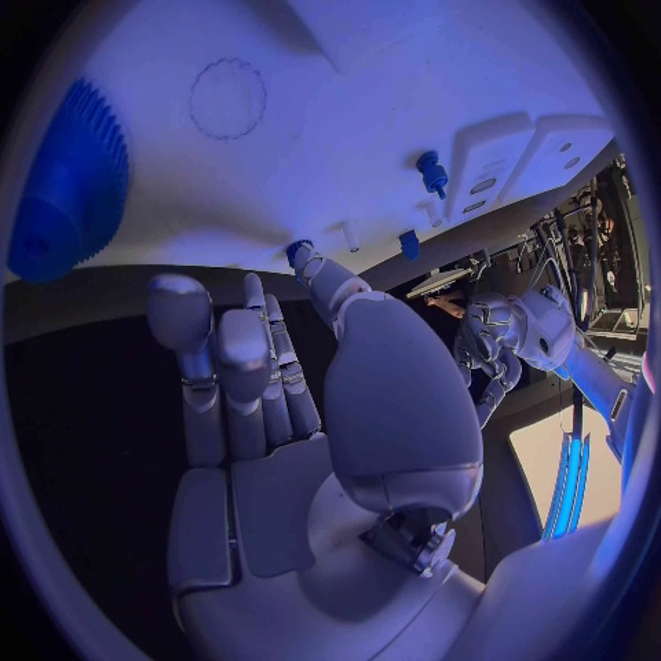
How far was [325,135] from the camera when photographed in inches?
2.29

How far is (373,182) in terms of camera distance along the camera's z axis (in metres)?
0.094

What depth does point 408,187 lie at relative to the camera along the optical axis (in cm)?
10.6

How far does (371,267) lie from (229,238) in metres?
0.239

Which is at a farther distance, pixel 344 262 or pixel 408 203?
pixel 344 262

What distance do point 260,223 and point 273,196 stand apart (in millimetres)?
19

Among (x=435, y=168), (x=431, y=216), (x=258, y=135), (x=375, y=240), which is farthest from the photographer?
(x=375, y=240)

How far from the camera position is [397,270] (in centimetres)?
37.8

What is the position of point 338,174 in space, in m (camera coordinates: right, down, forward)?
(0.006, -0.063, 0.081)

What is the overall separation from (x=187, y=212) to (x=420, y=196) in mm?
152

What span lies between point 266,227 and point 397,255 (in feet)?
0.755

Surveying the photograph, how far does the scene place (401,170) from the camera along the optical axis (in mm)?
88

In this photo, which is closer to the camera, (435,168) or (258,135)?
(258,135)

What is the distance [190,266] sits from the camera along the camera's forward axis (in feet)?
0.322

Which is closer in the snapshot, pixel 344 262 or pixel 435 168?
pixel 435 168

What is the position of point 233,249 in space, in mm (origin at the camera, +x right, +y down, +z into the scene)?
(-59, -41, 105)

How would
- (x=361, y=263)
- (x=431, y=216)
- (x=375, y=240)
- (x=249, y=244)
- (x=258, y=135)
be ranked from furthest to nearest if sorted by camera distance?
(x=361, y=263), (x=375, y=240), (x=431, y=216), (x=249, y=244), (x=258, y=135)

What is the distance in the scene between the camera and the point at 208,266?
0.359 ft

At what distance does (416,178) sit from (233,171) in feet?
0.353

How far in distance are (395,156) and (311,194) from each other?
0.048 metres

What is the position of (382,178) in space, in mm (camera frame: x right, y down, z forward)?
(33, -71, 92)

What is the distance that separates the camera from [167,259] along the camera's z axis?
0.080m

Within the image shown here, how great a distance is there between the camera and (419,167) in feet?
0.277
